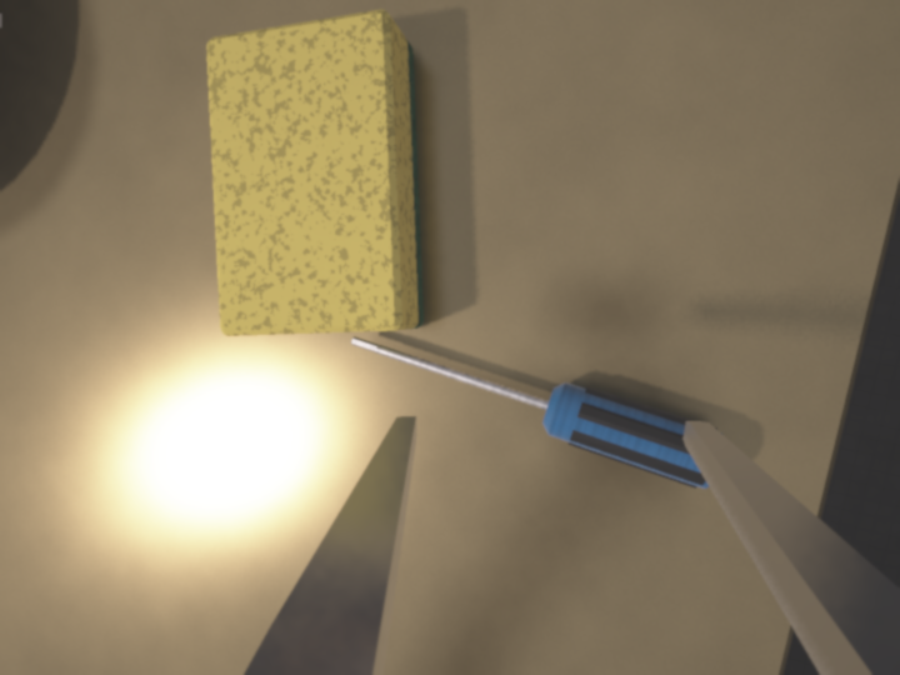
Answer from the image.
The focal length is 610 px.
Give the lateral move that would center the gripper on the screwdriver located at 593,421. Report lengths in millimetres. That's 22 millimetres to the right.
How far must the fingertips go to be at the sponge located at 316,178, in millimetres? I estimate 120 millimetres.
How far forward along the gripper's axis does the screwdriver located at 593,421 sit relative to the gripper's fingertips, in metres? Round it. The screwdriver located at 593,421: 0.05 metres.
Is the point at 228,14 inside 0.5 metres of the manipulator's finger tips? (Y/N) Y
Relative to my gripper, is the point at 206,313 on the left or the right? For the point at 206,313, it's left.
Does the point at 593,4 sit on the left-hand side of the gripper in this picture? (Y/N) N
